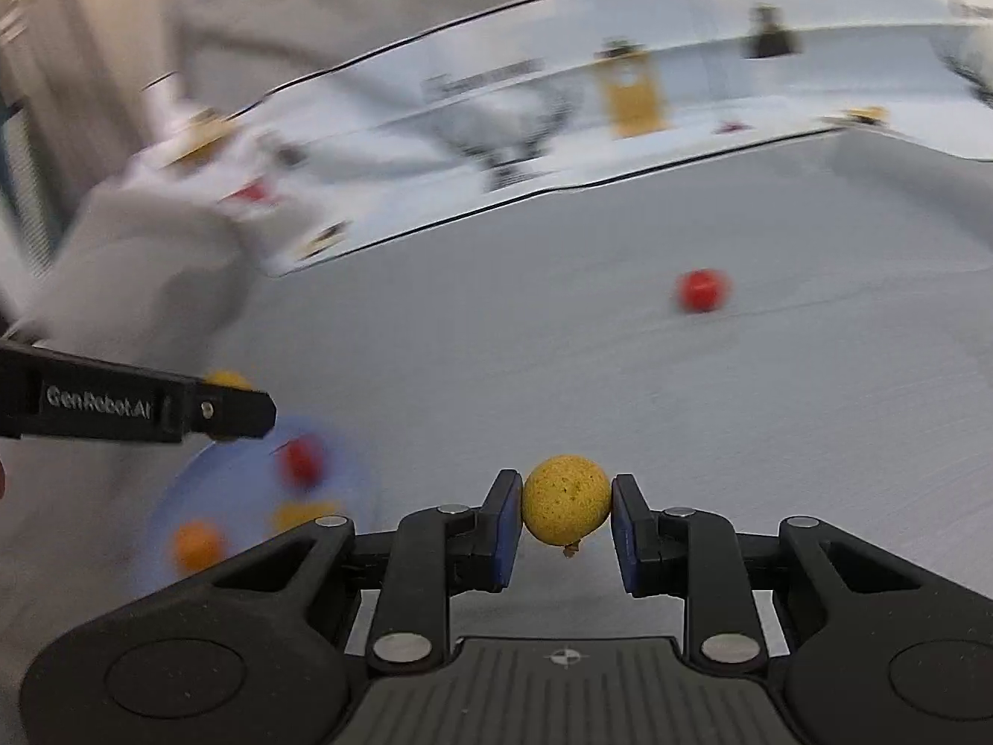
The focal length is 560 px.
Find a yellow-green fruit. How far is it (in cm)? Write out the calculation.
Pixel: (566, 492)
Edges: (532, 533), (597, 465)
Size in pixels = sqrt((597 - 532)^2 + (533 - 465)^2) = 94 px
Real size ≈ 2.3 cm
Depth = focal length * real size / size in pixels = 560 * 2.3 / 94 = 13.7 cm
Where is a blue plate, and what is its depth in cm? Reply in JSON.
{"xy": [231, 486], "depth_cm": 34.6}
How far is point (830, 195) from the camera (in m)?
0.438
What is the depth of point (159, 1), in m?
0.508
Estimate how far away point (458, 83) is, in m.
0.571
